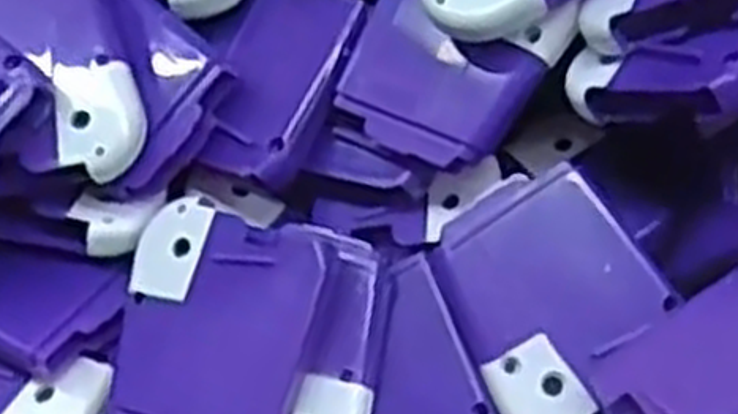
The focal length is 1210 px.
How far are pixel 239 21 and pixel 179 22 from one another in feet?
0.053

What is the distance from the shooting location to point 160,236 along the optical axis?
31.6cm

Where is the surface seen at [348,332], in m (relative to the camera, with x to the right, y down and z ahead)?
(-0.005, 0.031, 0.306)

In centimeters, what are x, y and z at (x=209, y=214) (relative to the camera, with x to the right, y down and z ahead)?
(-4.0, 0.2, 31.5)

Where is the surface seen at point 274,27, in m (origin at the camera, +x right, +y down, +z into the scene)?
(-0.026, -0.049, 0.337)

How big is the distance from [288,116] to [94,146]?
4.9 centimetres

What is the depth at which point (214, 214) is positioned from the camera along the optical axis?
314 mm

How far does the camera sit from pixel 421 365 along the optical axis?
312 mm

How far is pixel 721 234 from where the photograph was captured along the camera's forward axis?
0.298 meters

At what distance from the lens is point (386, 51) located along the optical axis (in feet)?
1.048

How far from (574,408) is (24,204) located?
0.151m

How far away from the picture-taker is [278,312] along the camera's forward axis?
0.297 meters

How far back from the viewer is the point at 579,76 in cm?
29.8

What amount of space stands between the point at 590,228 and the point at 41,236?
14.2cm

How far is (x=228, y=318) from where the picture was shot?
30.2 centimetres

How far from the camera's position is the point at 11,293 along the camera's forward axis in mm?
331

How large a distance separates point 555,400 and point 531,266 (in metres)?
0.034
